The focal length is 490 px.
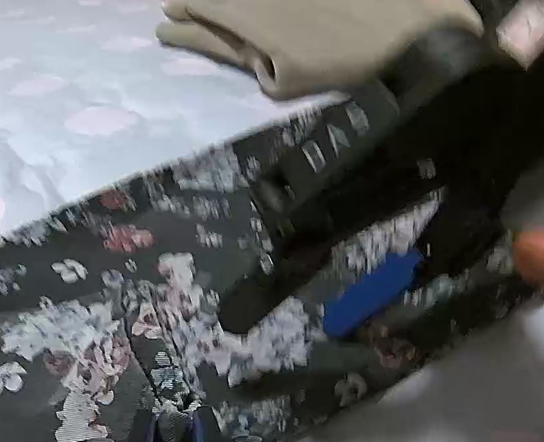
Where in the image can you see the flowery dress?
(16,336)

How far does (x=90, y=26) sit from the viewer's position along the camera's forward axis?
617 mm

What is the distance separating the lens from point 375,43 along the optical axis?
535mm

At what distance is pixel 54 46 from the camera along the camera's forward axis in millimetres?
537

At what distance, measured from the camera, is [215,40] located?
0.53 meters

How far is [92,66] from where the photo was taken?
0.46m
